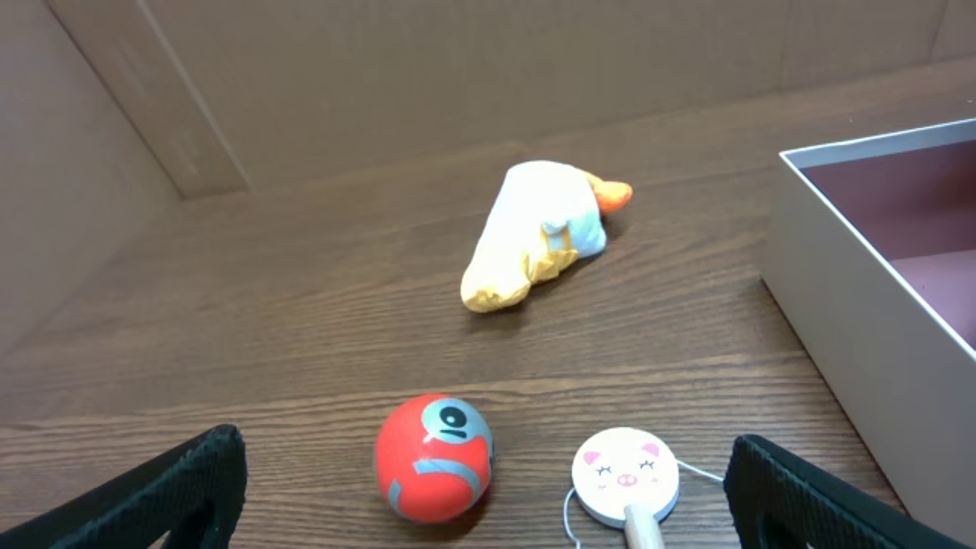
Would shifting the round pig-faced rattle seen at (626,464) to the left, in the camera's view, reduce its clearance from the red ball? Format: JSON
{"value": "yes"}
If a robot sorting these two by position mixed up its rule and ordered them right-to-left instead of left-to-right, which comes first, the round pig-faced rattle or the red ball? Format: JSON
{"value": "the round pig-faced rattle"}
